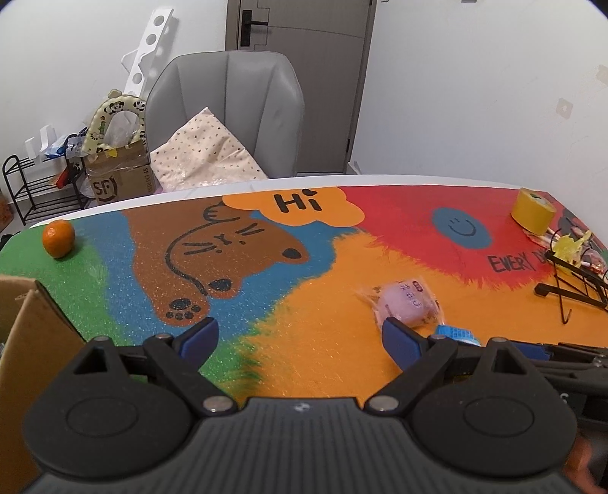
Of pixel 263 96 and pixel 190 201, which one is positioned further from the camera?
pixel 263 96

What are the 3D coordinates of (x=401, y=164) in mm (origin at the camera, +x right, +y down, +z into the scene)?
(509, -463, 1351)

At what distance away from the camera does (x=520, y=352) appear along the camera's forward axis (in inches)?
2.93

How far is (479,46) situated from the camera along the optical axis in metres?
0.671

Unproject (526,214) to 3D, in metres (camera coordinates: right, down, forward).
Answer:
(0.359, -0.064, 0.348)

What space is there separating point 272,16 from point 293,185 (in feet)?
4.809

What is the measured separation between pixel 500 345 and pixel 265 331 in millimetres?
156

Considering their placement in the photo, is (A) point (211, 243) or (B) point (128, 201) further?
(B) point (128, 201)

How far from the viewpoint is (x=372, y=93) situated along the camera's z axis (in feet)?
4.822

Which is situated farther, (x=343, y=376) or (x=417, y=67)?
(x=417, y=67)

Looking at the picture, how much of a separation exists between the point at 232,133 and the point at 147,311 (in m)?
0.719

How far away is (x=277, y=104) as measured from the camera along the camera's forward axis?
713mm

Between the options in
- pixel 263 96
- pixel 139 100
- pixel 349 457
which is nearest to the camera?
pixel 349 457

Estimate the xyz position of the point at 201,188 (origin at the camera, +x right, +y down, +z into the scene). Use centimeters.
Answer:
(-12.8, -8.4, 34.1)

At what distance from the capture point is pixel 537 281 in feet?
0.871

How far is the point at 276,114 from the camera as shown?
28.54 inches

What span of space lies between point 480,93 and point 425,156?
1.409 ft

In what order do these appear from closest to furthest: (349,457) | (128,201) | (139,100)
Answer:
(349,457) → (128,201) → (139,100)

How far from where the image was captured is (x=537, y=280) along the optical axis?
0.267m

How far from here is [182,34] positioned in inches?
43.07

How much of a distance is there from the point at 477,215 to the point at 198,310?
1.274 feet

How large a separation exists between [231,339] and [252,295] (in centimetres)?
4.3

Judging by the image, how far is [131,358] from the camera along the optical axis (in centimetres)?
8.4
